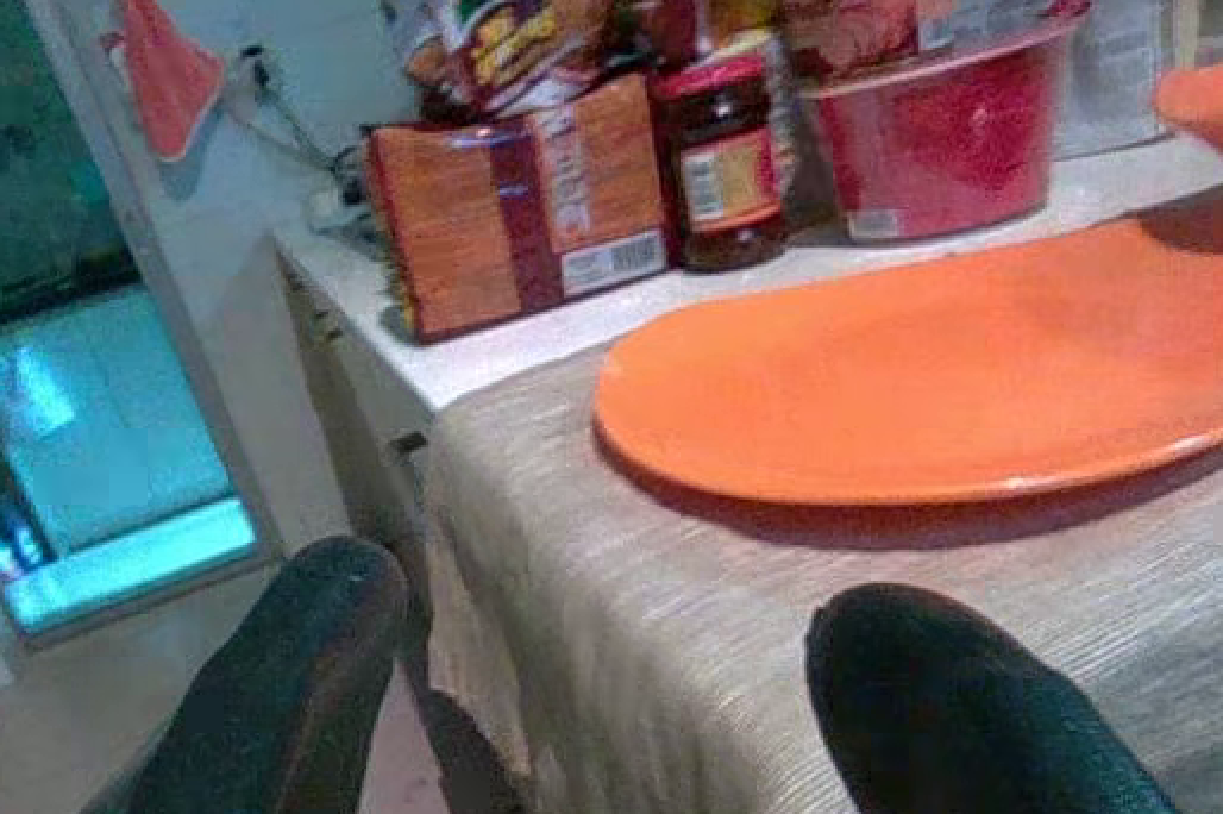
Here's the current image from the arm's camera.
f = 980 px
Operator: gripper aperture needed for the dark jar? Answer in a sentence.
Robot: I'd say 61 millimeters.
Operator: Can u tell how long the dark jar is
Tell me briefly.
Robot: Around 112 millimeters, longest side.
Operator: Who is nearer to the camera, the dark jar or the orange plate located at (x=1017, y=386)? Answer in a sentence.
Robot: The orange plate is closer to the camera.
